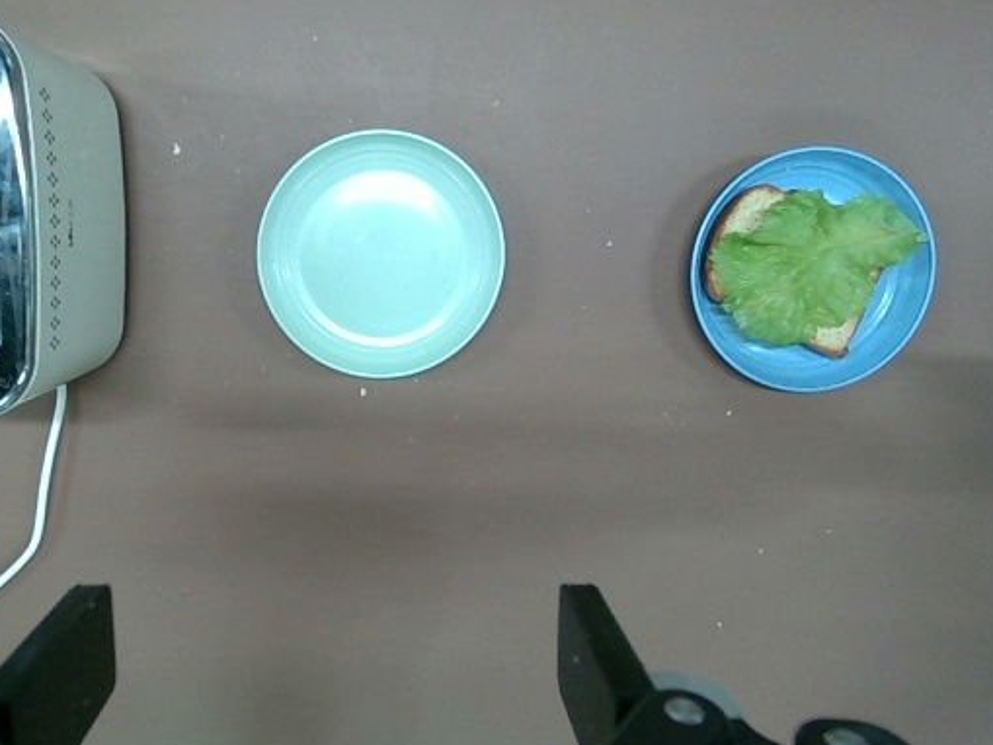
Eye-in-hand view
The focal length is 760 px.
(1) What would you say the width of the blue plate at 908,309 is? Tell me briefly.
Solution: Measured across, the blue plate at 908,309 comes to 19.8 cm.
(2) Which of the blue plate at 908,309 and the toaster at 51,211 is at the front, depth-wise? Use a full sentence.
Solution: Of the blue plate at 908,309 and the toaster at 51,211, the shallower in depth is the toaster.
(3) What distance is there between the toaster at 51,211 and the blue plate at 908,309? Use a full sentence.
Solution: The actual distance between the toaster at 51,211 and the blue plate at 908,309 is close to 65.2 cm.
